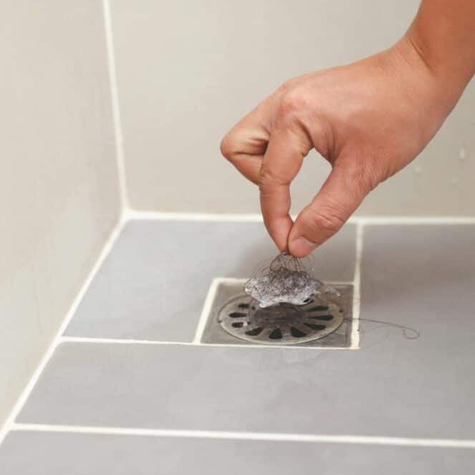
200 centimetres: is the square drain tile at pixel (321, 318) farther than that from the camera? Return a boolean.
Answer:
false
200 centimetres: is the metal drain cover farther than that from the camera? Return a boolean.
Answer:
false
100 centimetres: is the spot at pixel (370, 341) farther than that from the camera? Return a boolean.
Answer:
false
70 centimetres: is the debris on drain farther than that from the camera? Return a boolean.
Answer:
true
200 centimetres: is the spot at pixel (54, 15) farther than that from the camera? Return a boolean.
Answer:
false
